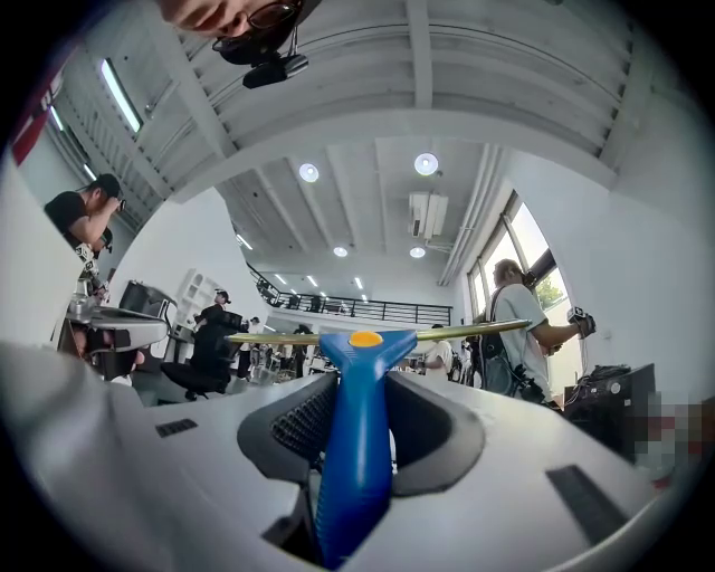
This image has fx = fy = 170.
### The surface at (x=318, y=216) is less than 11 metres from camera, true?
Yes.

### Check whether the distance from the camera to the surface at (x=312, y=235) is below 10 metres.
Yes.

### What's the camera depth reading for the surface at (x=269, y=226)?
7.6 metres.

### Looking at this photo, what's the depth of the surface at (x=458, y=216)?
5.1 metres.

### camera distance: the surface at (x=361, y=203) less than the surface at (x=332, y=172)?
No.

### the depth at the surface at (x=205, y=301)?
3.2 metres.

